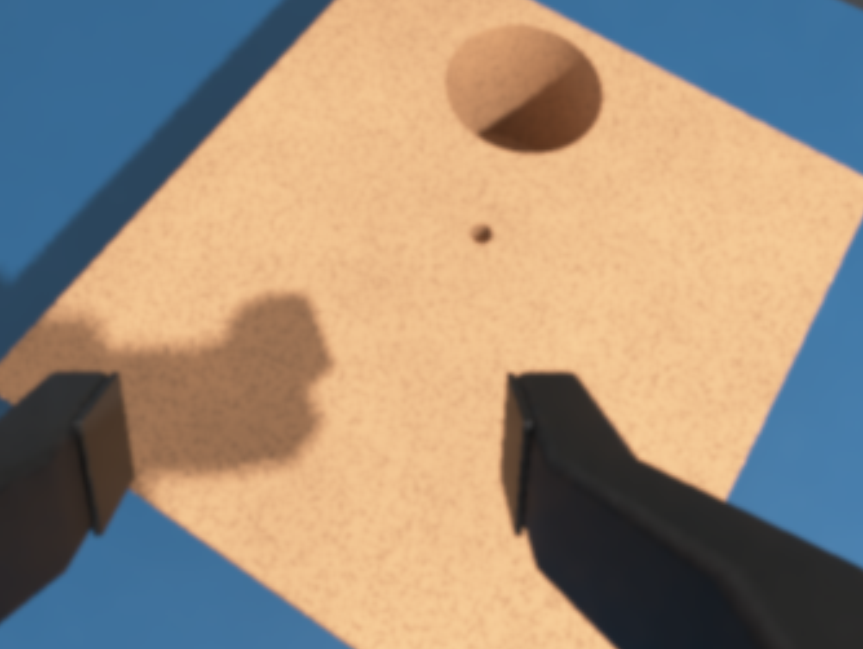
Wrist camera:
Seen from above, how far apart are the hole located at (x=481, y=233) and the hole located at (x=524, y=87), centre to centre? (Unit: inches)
2
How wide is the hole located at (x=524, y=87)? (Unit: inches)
2
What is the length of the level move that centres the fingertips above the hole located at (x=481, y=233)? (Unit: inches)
3
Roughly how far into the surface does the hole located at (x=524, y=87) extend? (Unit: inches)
2
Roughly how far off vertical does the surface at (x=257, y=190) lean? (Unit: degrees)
90
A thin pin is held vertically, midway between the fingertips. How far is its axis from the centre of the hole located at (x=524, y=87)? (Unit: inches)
5
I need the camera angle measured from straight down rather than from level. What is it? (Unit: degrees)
24
